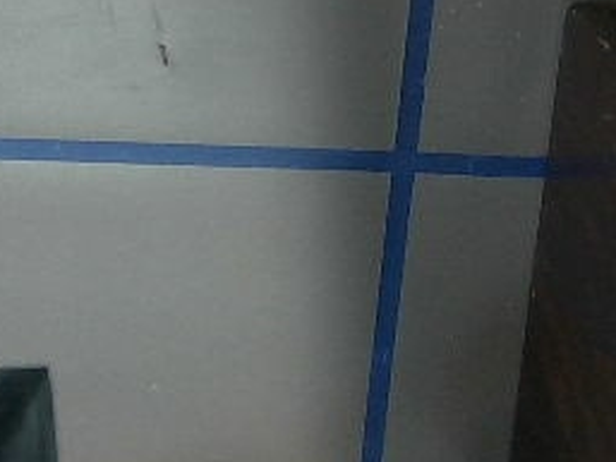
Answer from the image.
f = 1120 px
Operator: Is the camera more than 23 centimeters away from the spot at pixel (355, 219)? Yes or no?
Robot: yes
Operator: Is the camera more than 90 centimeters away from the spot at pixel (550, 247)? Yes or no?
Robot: no
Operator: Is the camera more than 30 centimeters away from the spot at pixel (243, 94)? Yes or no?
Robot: yes
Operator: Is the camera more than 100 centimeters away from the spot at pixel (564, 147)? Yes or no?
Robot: no
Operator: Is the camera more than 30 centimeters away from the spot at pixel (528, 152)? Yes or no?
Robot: yes
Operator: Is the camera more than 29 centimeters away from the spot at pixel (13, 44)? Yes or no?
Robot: yes
